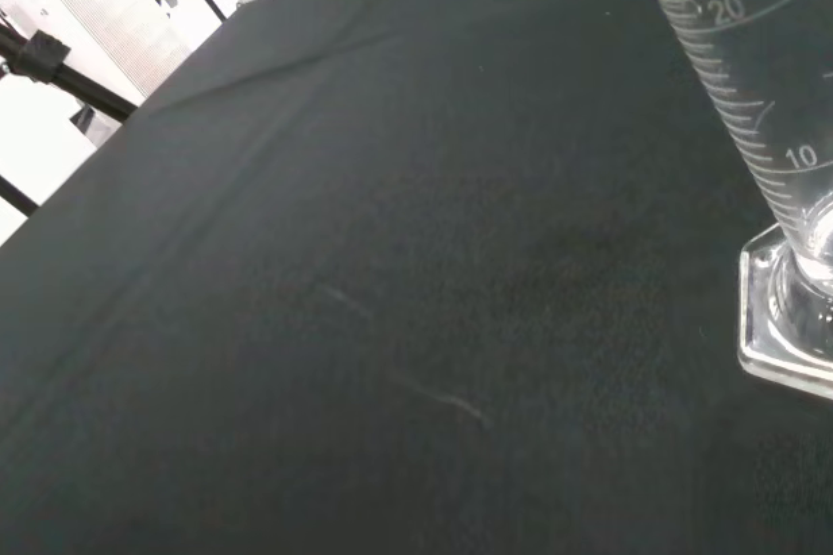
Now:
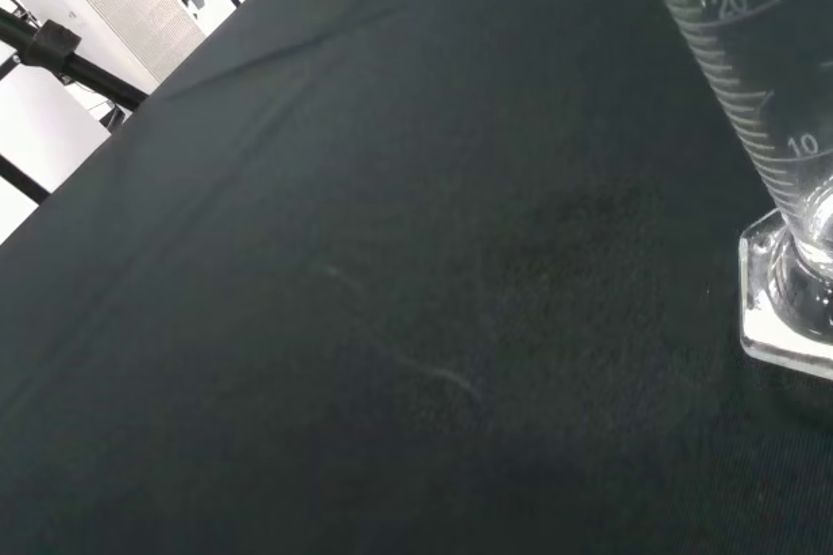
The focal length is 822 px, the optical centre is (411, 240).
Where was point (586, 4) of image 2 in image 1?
[577, 41]
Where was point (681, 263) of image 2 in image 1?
[675, 302]
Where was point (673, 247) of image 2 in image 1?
[667, 286]
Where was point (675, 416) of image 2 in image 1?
[674, 447]
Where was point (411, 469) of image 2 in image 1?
[425, 492]
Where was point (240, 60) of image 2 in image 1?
[232, 75]
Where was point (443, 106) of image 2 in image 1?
[441, 135]
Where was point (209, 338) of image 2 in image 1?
[218, 359]
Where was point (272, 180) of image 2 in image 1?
[271, 201]
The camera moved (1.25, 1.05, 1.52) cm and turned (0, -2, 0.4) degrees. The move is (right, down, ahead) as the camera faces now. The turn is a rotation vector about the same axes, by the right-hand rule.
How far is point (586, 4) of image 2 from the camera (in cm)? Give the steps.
In image 1: (577, 41)
Lens distortion: small
Without the rotation = (577, 41) rotated by (0, 2, -0.4) degrees = (606, 38)
Shift in y = 38 - 4 = 34 px
Pixels from centre = 38 - 240 = -202 px
Depth = (focal length × move down - pixels from centre × move ahead) / shift = (822 × 1.05 - (-202) × 1.52) / 34 = (863.1 - (-307.04)) / 34 = 1170.14 / 34 = 34.4 cm
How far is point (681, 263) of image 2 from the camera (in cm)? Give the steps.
In image 1: (675, 302)
Lens distortion: small
Without the rotation = (675, 302) rotated by (0, 2, -0.4) degrees = (707, 301)
Shift in y = 301 - 263 = 38 px
Pixels from centre = 301 - 240 = 61 px
Depth = (focal length × move down - pixels from centre × move ahead) / shift = (822 × 1.05 - 61 × 1.52) / 38 = (863.1 - 92.72) / 38 = 770.38 / 38 = 20.3 cm
